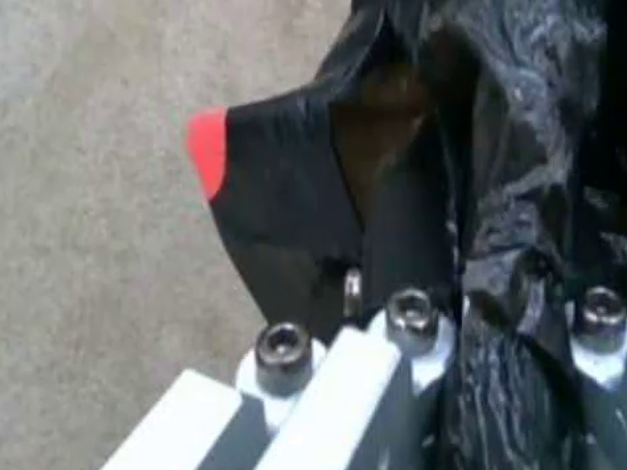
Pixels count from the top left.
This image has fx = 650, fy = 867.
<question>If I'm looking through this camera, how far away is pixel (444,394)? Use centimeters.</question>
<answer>It's about 9.0 centimeters away.</answer>
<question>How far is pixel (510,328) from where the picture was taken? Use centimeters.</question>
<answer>Pixel (510,328) sits about 8.8 centimeters away.</answer>
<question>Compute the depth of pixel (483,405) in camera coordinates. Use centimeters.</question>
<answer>Roughly 8.6 centimeters from the viewpoint.</answer>
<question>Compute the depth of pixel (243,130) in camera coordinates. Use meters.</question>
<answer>I'd estimate 0.168 meters.</answer>
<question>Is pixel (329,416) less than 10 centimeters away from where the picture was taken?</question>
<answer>yes</answer>
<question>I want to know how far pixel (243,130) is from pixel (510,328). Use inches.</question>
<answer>Somewhere around 3.8 inches.</answer>
